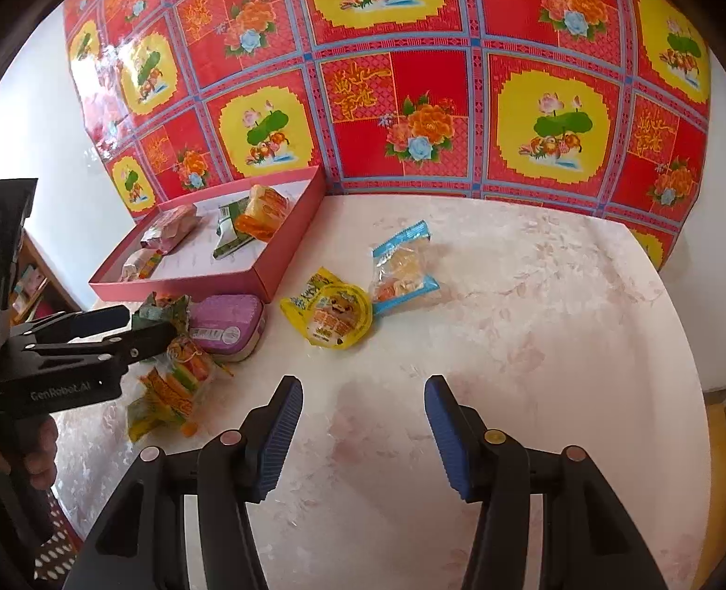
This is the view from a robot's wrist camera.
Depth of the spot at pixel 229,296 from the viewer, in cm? 18.5
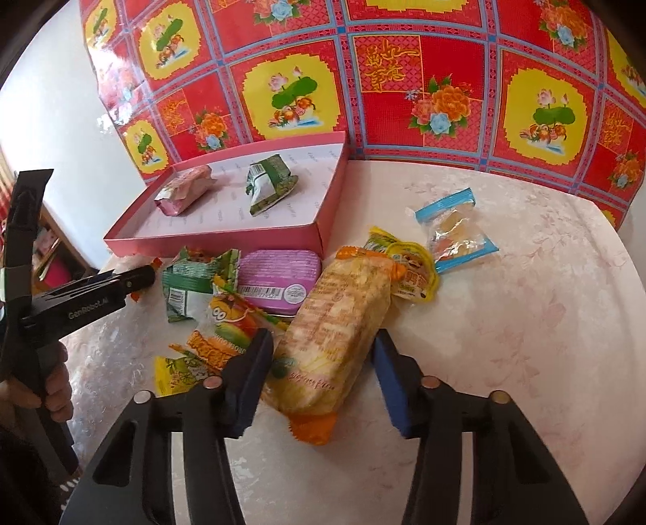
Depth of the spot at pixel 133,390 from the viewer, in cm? 12.3
